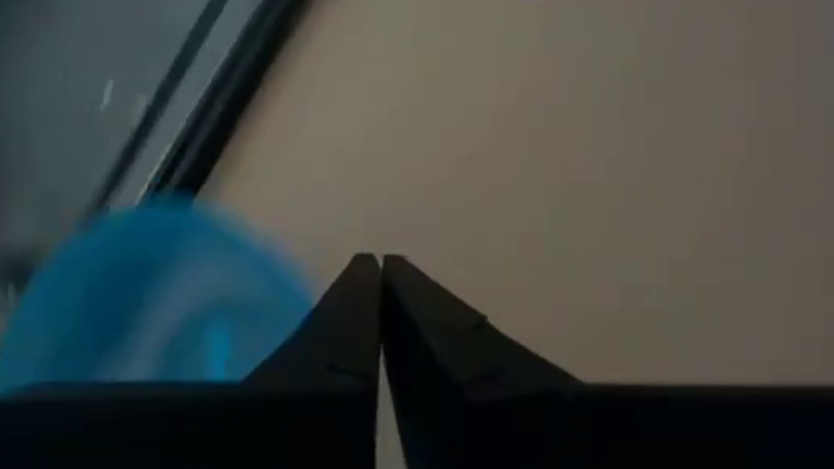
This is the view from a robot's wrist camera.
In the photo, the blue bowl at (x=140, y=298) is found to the left of the gripper.
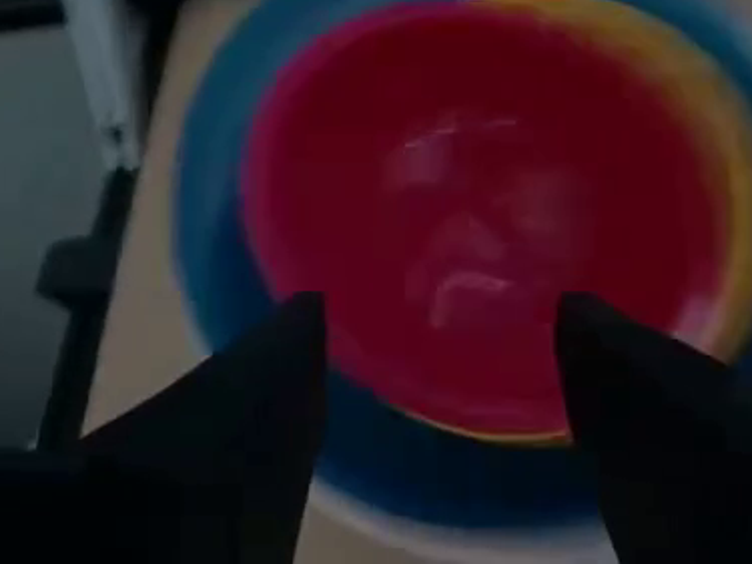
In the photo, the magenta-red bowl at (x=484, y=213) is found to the right of the gripper.
